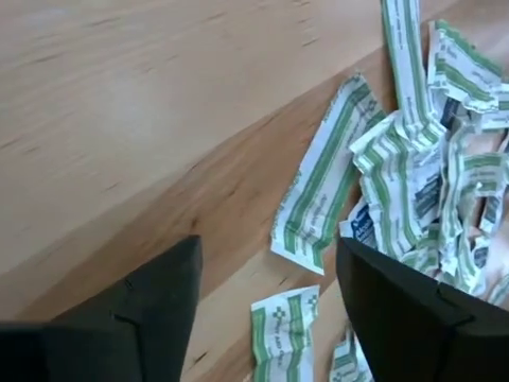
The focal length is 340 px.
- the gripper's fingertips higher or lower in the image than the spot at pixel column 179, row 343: Higher.
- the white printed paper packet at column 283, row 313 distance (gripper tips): 38 millimeters.
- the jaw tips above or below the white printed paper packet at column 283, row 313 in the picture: Above.
